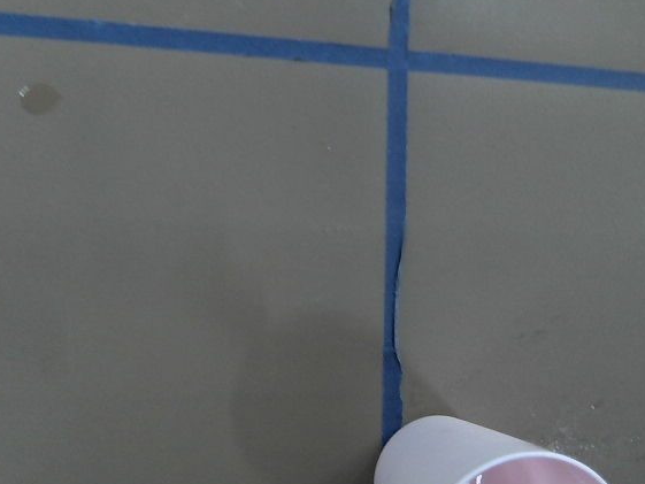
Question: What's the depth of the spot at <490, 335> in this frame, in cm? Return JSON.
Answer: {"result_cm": 25.7}

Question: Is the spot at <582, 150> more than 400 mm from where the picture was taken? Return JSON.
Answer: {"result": false}

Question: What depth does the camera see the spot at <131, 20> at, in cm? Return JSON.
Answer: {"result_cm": 23.7}

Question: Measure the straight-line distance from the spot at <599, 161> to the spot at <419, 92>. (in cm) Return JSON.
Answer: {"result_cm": 10.1}

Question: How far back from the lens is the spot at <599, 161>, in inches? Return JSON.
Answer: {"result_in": 10.7}

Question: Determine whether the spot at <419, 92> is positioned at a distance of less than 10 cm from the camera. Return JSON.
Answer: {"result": false}

